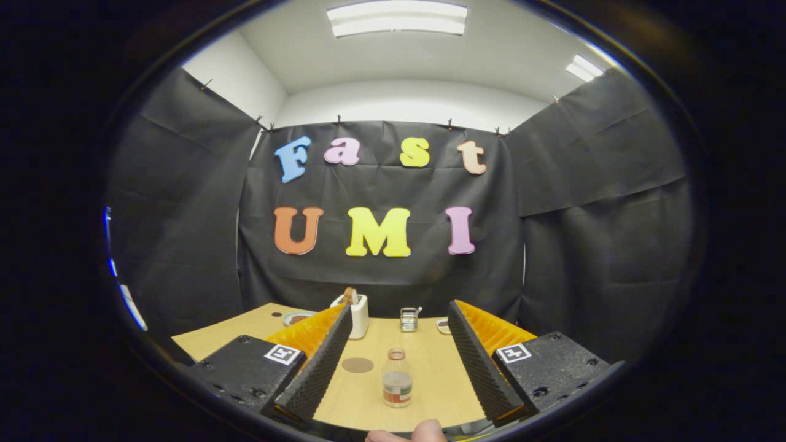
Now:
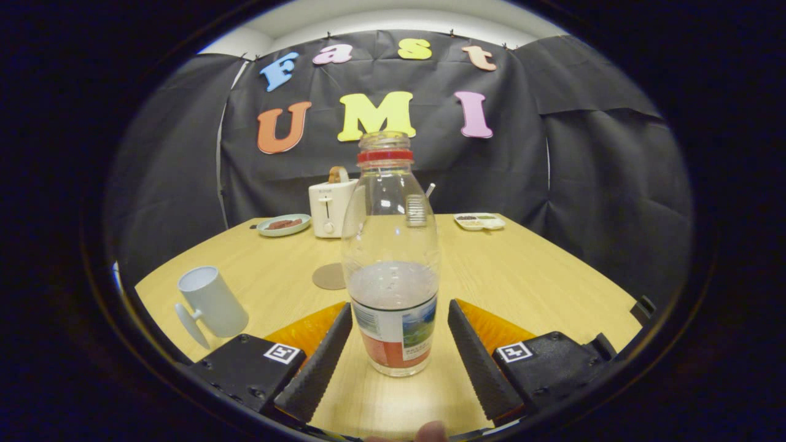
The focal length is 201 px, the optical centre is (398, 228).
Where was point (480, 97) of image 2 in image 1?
[467, 211]
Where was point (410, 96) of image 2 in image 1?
[408, 213]
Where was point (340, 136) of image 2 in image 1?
[348, 251]
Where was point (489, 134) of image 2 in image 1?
[471, 249]
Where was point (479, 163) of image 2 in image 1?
[462, 274]
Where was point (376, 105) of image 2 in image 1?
[378, 223]
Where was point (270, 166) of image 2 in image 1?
[286, 263]
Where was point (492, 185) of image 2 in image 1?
[472, 291]
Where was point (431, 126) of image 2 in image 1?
[423, 245]
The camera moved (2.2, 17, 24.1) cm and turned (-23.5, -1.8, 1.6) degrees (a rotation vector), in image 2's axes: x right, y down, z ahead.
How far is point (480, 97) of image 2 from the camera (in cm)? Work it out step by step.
Same point in image 1: (467, 211)
Lens distortion: too large to triangulate
Depth by eye ≈ 69.2 cm
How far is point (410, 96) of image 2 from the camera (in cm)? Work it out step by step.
Same point in image 1: (408, 213)
Lens distortion: too large to triangulate
Depth by eye ≈ 71.6 cm
